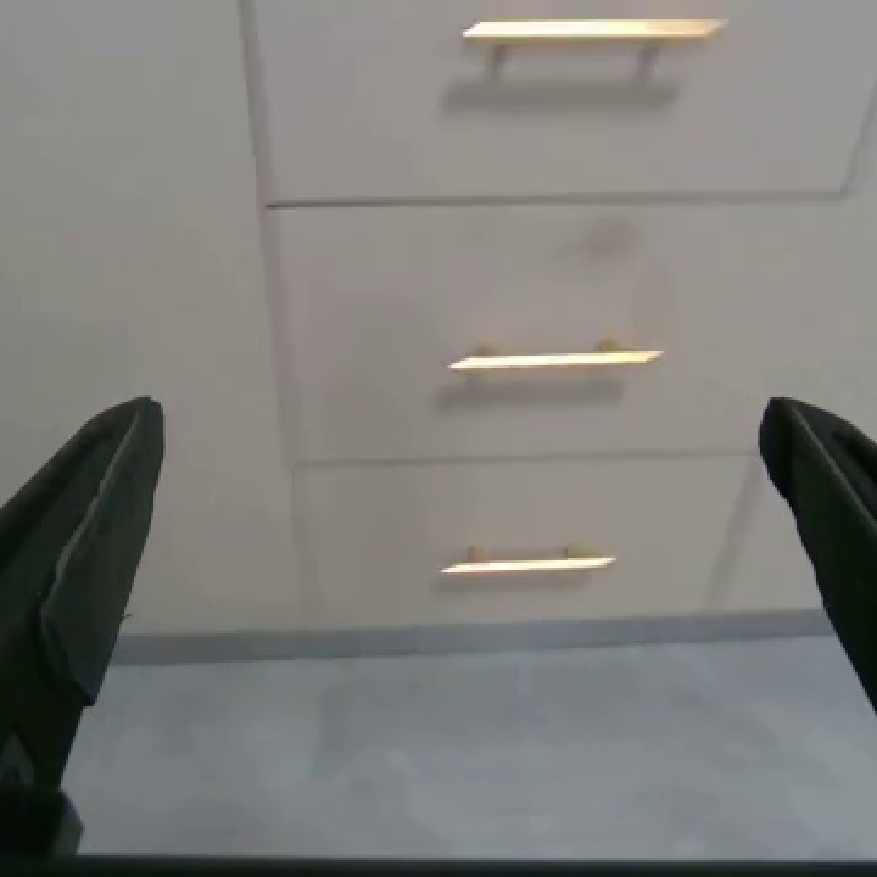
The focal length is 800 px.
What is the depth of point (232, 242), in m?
0.54
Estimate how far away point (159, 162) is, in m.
0.50
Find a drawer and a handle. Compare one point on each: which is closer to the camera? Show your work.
Drawer: pixel (722, 113), depth ≈ 51.3 cm
Handle: pixel (583, 559), depth ≈ 73.2 cm
Compare the depths: 51.3 < 73.2
Closer: drawer
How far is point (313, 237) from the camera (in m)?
0.54
